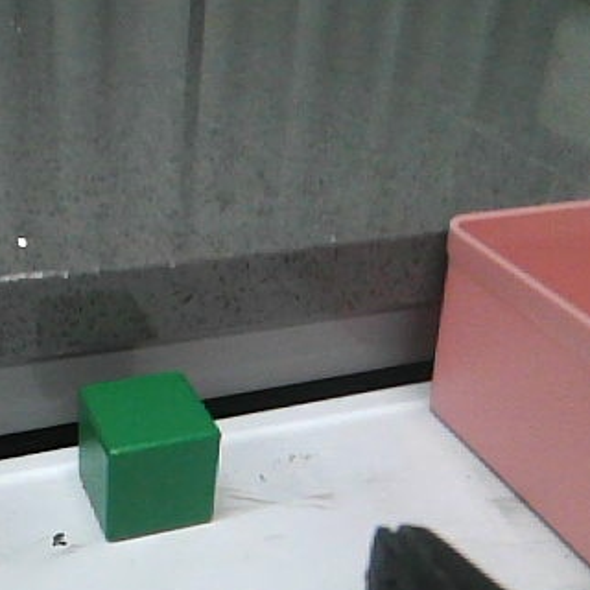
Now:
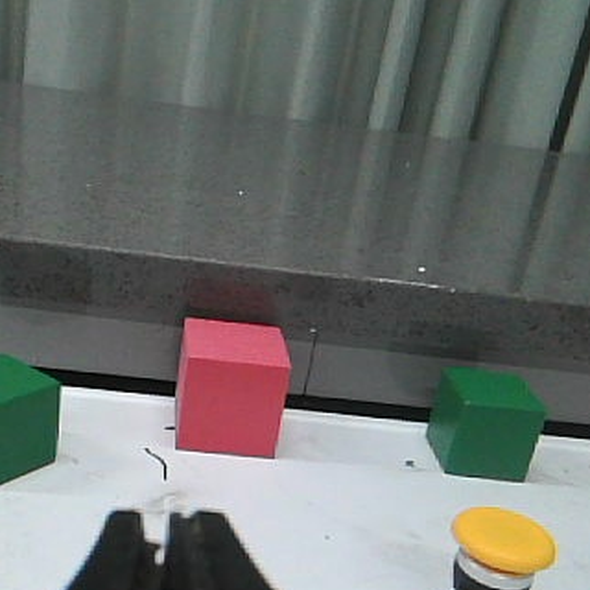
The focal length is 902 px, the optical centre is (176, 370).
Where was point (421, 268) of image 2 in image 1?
[21, 239]
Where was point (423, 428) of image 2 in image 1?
[74, 462]
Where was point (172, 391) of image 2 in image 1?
out of view
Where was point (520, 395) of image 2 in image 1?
[185, 413]
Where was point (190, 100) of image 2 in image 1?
out of view
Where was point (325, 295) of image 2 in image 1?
out of view
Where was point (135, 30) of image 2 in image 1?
out of view
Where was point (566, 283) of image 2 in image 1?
[222, 215]
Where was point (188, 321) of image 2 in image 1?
out of view
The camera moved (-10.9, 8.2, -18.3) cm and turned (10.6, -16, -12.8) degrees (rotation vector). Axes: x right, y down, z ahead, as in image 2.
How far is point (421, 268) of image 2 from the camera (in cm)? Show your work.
In image 1: (21, 239)
Lens distortion: small
Corrected for the turn = (21, 239) rotated by (-10.6, 16, 12.8) degrees = (288, 404)
Disparity in y = 404 − 268 = 136 px
Pixels from centre = 404 − 370 = 34 px
Depth = (focal length × move down − pixels from centre × move ahead) / disparity = (902 × 8.2 − 34 × (-18.3)) / 136 = (7396.4 − (-622.2)) / 136 = 8018.6 / 136 = 59.0 cm
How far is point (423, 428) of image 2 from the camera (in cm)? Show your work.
In image 1: (74, 462)
Lens distortion: small
Corrected for the turn = (74, 462) rotated by (-10.6, 16, 12.8) degrees = (289, 639)
Disparity in y = 639 − 428 = 211 px
Pixels from centre = 639 − 370 = 269 px
Depth = (focal length × move down − pixels from centre × move ahead) / disparity = (902 × 8.2 − 269 × (-18.3)) / 211 = (7396.4 − (-4922.7)) / 211 = 12319.1 / 211 = 58.4 cm
